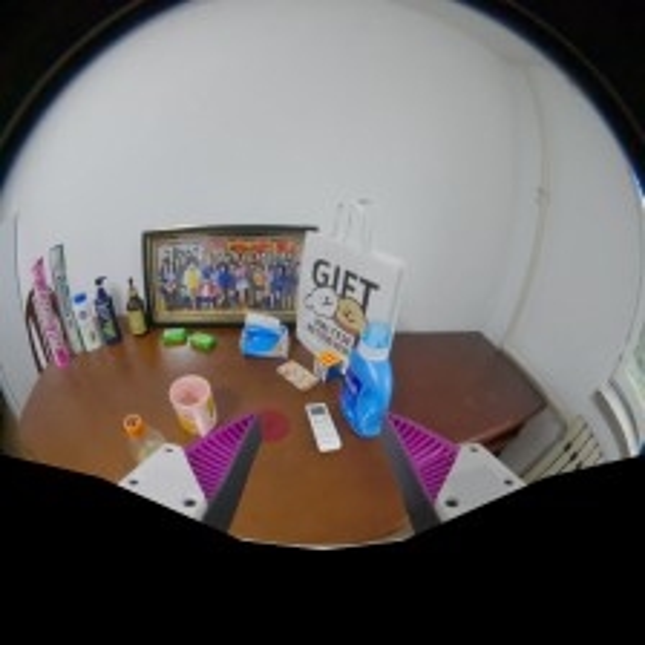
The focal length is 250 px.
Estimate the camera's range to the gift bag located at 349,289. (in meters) 0.626 meters
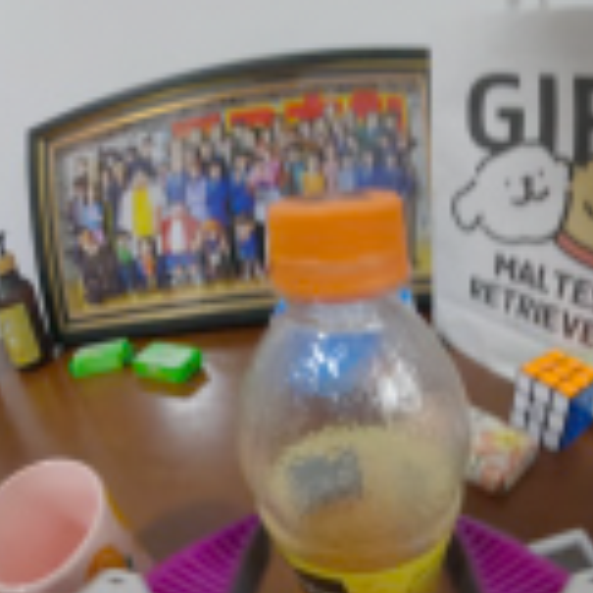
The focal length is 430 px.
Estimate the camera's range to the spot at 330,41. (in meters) 0.532 meters
